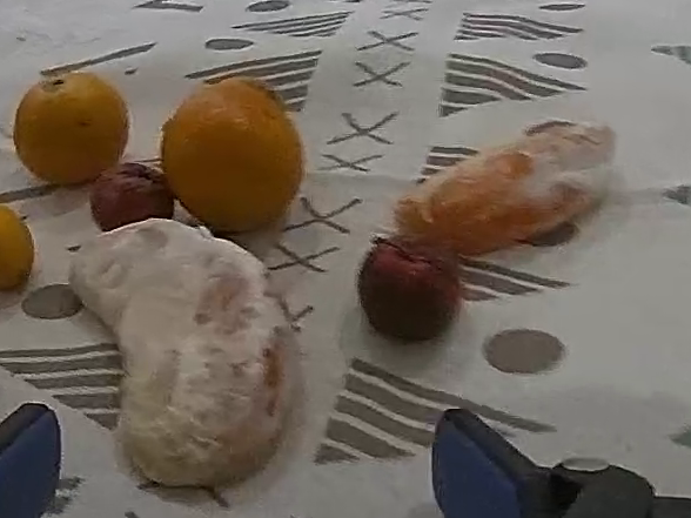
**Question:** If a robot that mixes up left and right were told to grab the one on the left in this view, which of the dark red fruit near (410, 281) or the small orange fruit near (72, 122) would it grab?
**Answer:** the dark red fruit

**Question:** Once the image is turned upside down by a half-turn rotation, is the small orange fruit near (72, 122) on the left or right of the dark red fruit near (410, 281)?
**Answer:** right

